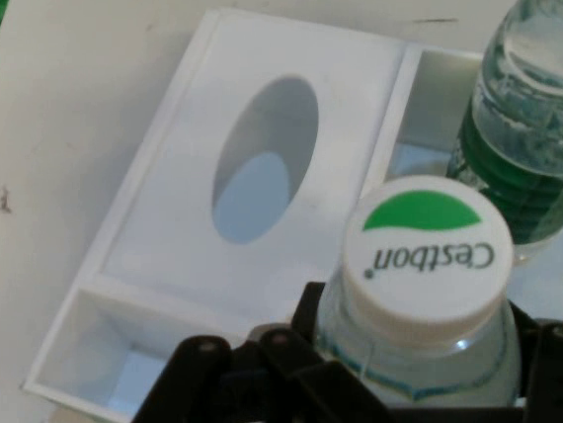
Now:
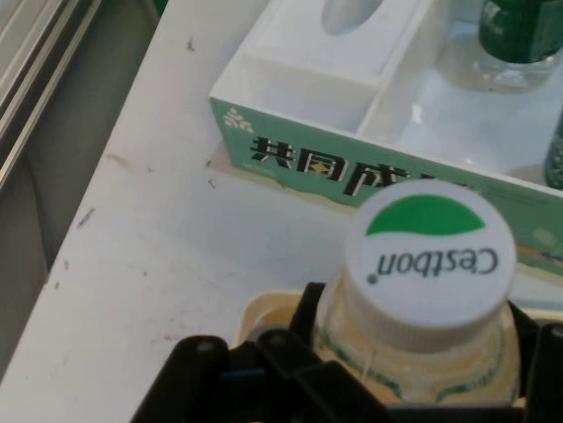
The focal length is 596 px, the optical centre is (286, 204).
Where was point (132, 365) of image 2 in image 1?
out of view
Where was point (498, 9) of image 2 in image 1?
[486, 186]
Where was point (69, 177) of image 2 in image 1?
out of view
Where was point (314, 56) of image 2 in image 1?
[204, 294]
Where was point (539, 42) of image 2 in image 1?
[546, 224]
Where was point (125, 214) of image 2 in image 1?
out of view
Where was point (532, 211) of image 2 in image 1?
out of view
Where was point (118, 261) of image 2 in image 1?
out of view
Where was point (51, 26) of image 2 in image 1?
out of view
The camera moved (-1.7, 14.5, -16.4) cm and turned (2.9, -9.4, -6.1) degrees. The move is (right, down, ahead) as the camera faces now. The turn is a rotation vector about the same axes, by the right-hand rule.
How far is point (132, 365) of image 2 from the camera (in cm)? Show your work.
In image 1: out of view, so can't triangulate
Depth by eye ≈ 38.7 cm
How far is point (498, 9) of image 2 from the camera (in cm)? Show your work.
In image 1: (486, 186)
Lens distortion: small
With the camera's turn undone = (486, 186) rotated by (-2.9, 9.4, 6.1) degrees = (601, 244)
Shift in y = 244 - 9 = 235 px
Pixels from centre = 244 - 204 = 40 px
Depth = (focal length * move down - pixels from centre * move ahead) / shift = (596 * 14.5 - 40 * (-16.4)) / 235 = (8642 - (-656)) / 235 = 9298 / 235 = 39.6 cm
